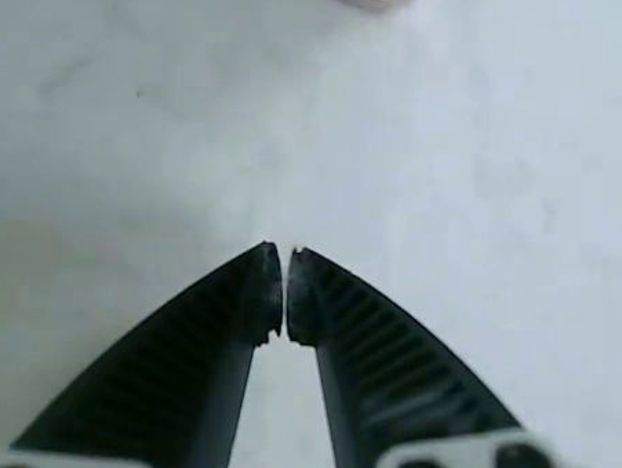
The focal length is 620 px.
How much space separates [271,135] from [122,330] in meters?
0.061

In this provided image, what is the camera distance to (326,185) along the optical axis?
0.545 feet

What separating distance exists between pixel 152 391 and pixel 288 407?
6.6 cm

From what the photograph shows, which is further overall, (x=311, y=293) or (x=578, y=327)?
(x=578, y=327)

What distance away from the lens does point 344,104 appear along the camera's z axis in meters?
0.170

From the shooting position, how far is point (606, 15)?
0.661 feet

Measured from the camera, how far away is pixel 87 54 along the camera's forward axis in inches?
6.01

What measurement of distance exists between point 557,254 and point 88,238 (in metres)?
0.130

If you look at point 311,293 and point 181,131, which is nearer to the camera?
point 311,293

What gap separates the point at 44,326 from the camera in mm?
143

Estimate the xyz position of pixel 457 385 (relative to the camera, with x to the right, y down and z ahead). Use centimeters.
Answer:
(2.2, 2.3, 9.6)

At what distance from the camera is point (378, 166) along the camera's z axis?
17.1cm

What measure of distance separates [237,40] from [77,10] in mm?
40

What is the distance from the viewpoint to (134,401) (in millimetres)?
94

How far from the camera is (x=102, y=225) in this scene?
0.149m

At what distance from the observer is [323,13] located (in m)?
0.172

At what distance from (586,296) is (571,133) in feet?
0.165

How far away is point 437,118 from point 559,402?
0.288 ft

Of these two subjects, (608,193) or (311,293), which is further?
(608,193)

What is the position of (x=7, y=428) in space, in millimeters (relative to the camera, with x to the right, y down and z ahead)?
(-66, 42, 140)

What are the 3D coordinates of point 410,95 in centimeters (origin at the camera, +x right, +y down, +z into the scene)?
(2.9, -4.0, 17.6)
